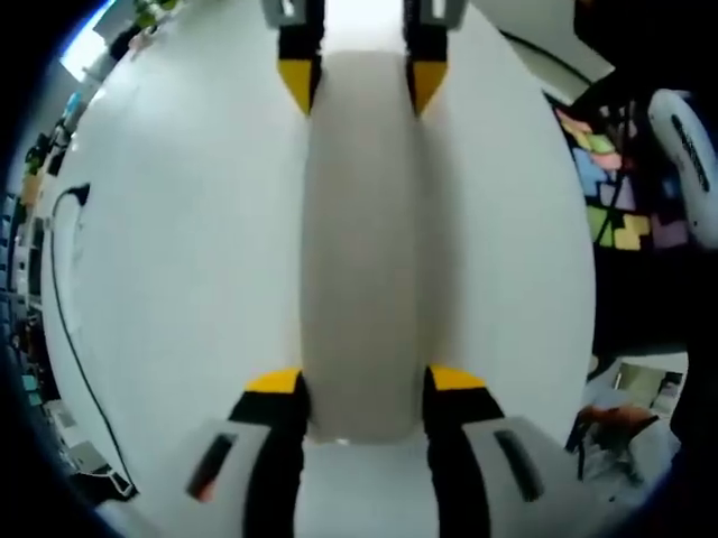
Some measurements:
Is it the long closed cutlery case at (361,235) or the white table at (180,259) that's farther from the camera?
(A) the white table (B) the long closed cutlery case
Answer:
A
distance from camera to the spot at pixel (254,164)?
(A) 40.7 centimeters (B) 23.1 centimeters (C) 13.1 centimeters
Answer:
C
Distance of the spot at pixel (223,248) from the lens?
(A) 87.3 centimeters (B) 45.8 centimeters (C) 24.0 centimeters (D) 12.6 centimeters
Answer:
D
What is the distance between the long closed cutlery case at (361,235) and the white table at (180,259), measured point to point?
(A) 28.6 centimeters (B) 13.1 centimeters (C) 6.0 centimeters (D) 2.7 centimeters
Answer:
B
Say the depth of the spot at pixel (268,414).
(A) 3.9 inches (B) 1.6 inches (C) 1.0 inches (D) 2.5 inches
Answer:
D
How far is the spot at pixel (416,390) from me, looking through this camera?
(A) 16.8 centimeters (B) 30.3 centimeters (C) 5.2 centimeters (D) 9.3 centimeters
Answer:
D
